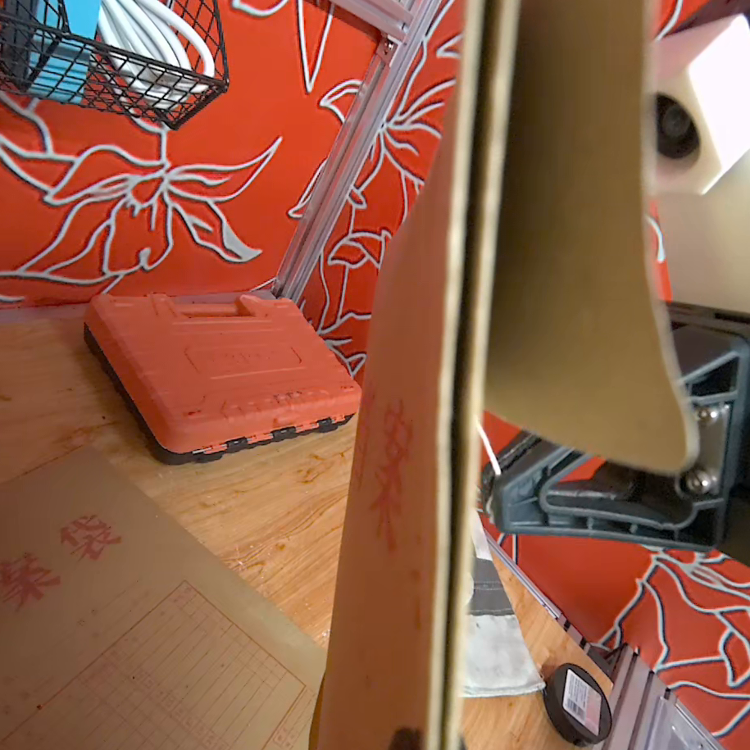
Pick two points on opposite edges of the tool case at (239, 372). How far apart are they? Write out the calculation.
True size ~ 27.2 cm
Opposite edges: (113, 376), (347, 369)
Apparent size = sqrt((347 - 113)**2 + (376 - 369)**2) = 234 px
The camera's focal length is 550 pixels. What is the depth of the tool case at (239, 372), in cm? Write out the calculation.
Distance from the camera = focal length * true size / apparent size = 550 * 27.2 / 234 = 63.9 cm
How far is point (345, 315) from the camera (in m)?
0.88
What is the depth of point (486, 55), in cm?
6.9
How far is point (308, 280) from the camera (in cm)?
89.7
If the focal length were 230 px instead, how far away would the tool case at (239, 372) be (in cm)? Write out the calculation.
Distance from the camera = focal length * true size / apparent size = 230 * 27.2 / 234 = 26.7 cm
